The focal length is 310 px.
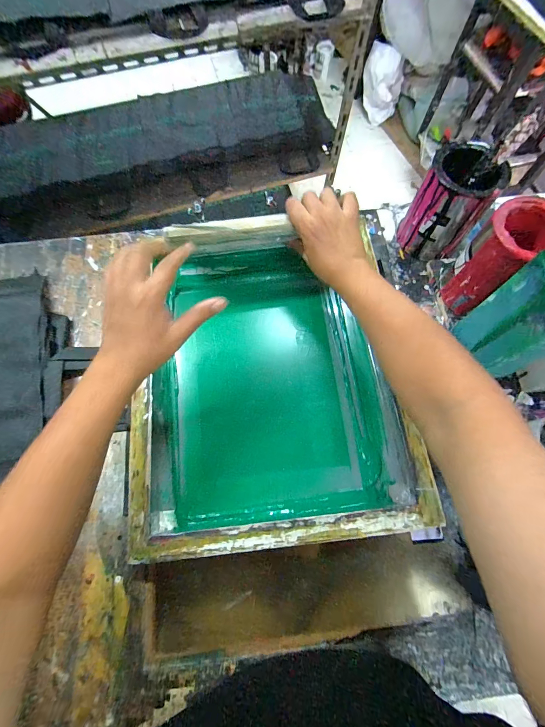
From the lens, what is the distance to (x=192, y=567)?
41.7cm

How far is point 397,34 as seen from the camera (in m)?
1.672

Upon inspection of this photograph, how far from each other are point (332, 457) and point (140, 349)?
11.85 inches

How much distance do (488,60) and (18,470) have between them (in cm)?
183.6

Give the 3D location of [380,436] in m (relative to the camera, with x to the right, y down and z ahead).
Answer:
(0.161, 0.110, 0.460)

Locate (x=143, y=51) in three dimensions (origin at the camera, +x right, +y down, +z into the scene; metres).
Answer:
(-0.323, -0.775, 0.790)

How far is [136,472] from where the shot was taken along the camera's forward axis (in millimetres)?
407

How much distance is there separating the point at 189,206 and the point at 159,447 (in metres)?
0.975

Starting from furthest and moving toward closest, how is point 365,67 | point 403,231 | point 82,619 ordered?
point 365,67
point 403,231
point 82,619

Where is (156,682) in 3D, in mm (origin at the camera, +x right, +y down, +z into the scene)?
(-140, 386, 363)

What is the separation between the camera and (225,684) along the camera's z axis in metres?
0.360

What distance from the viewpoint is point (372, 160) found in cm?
209.7

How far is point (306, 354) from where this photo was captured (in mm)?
509

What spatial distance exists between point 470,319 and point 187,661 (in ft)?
1.957

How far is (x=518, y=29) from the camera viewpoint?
1.058 metres

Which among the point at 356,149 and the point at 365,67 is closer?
the point at 365,67

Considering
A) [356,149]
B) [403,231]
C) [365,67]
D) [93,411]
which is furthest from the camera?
[356,149]

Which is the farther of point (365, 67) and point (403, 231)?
point (365, 67)

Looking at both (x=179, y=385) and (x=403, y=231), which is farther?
(x=403, y=231)

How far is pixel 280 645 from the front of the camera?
1.247 ft

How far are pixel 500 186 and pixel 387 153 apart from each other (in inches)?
77.20

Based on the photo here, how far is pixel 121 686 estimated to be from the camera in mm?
362

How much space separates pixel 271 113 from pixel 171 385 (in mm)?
1383
